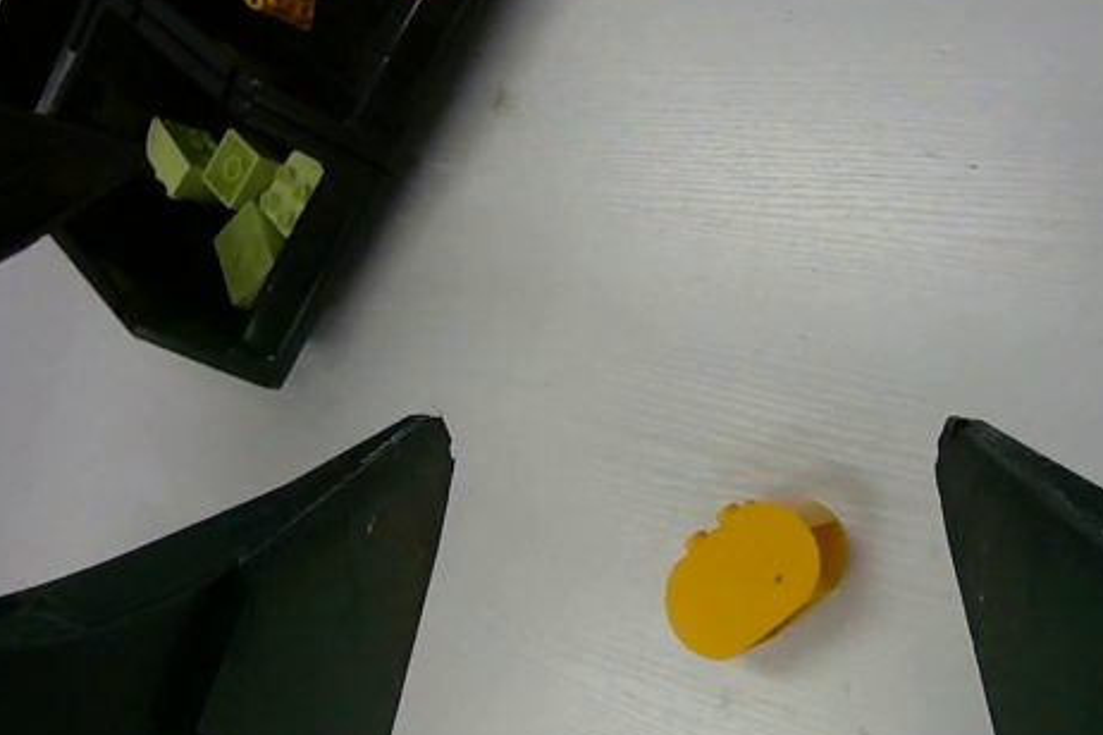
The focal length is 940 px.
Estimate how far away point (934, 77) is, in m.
0.341
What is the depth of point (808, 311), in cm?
35.2
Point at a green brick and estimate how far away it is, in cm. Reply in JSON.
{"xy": [180, 149], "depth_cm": 48.6}
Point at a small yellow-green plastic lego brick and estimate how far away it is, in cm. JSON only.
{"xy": [249, 244], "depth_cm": 46.4}
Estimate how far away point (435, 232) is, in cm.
44.2
